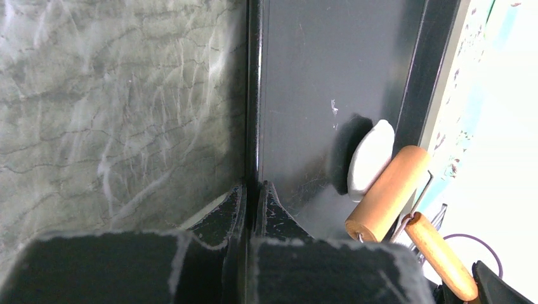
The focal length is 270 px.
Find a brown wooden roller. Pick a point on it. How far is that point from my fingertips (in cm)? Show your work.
Where the fingertips would meet: pixel (257, 185), depth ≈ 14.9 cm
Brown wooden roller: pixel (374, 215), depth ≈ 22.2 cm
Forward = object depth - fingertip depth = 22.2 - 14.9 = 7.3 cm
Right of the fingertips ≈ 9.2 cm
Down from the fingertips ≈ 3.2 cm
Straight-line distance = sqrt(forward^2 + right^2 + down^2) = sqrt(7.3^2 + 9.2^2 + 3.2^2) = 12.2 cm
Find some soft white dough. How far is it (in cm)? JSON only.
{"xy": [372, 154], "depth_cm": 24.1}
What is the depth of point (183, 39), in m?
0.110
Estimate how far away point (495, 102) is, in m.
0.593
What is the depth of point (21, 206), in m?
0.090
